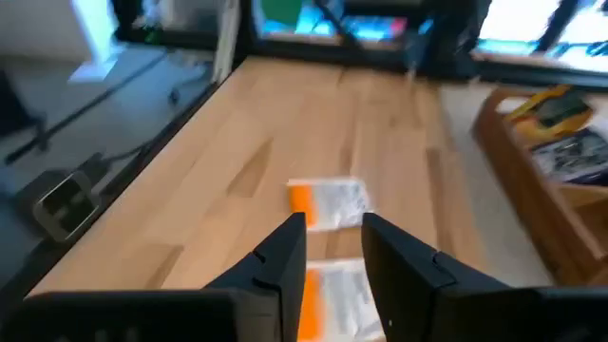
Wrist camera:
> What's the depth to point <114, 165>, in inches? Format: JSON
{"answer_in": 13.3}
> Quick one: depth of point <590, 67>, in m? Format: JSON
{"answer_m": 0.566}
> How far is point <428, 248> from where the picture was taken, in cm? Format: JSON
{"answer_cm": 7.7}
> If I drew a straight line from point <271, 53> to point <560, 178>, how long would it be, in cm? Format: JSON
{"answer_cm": 48.2}
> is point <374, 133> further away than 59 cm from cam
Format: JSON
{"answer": false}
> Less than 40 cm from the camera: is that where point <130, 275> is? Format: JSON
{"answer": true}
